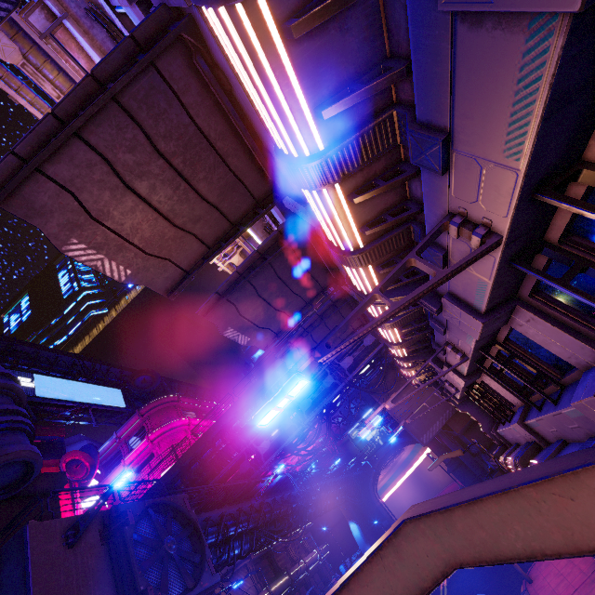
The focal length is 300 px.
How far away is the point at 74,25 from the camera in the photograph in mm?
6844

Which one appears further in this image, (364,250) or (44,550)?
(44,550)

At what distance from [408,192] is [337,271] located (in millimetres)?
7118

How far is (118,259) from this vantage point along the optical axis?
21.0 feet

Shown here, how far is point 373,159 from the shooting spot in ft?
10.9

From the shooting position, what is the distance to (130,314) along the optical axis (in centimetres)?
7900

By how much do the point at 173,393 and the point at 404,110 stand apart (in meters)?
55.7

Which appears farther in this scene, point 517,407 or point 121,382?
point 121,382

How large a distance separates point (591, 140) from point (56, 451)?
50322mm

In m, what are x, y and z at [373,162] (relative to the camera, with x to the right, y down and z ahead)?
(0.88, -1.57, 3.45)

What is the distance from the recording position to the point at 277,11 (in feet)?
7.06

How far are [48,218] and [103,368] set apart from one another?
174 ft

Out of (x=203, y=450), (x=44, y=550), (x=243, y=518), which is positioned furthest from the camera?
(x=203, y=450)

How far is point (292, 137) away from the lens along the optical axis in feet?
9.86

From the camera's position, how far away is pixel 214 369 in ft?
260

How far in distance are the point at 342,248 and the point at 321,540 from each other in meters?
60.7

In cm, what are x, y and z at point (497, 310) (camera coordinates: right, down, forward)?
(317, 21, 471)

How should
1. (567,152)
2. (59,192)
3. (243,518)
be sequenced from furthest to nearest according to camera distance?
1. (243,518)
2. (59,192)
3. (567,152)

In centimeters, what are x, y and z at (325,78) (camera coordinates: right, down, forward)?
(25, -191, 260)

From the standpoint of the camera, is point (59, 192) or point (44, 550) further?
point (44, 550)

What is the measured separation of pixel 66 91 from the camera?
1259 cm

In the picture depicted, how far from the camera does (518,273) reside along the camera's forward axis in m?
3.95

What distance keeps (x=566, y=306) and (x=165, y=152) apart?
7187 mm
